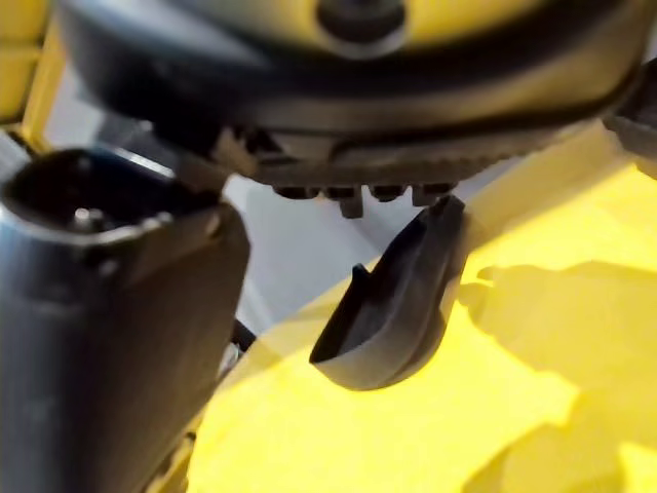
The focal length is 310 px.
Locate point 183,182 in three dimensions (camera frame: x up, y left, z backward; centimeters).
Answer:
(1.2, 2.6, -5.4)

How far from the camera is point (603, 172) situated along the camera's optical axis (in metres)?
0.271

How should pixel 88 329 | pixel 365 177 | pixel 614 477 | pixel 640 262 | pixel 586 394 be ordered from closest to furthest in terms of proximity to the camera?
pixel 88 329, pixel 365 177, pixel 614 477, pixel 586 394, pixel 640 262

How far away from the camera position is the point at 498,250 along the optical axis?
284 mm

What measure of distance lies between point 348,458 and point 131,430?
7.53 inches

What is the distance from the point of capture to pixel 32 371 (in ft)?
0.142

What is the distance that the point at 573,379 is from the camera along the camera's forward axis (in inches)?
5.90

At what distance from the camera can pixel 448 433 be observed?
17.2 cm

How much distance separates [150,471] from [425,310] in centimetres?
22.7

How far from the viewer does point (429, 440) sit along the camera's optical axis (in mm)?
177

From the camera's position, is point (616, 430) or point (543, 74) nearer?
point (543, 74)

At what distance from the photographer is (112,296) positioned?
1.76 inches

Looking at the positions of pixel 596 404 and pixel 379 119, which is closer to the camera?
pixel 379 119

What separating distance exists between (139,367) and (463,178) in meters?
0.072

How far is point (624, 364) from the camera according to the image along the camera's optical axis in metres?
0.139

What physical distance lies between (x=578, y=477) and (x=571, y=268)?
0.133m

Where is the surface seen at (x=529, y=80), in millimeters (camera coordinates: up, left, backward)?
(25, -28, -45)

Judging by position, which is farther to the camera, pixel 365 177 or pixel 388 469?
pixel 388 469

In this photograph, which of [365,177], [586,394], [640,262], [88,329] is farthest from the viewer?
[640,262]

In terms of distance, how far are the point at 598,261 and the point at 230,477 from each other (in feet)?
1.141

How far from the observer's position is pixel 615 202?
0.751 feet

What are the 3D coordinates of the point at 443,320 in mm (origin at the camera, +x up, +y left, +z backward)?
(-56, -89, -254)

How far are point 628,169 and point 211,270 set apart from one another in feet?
1.087
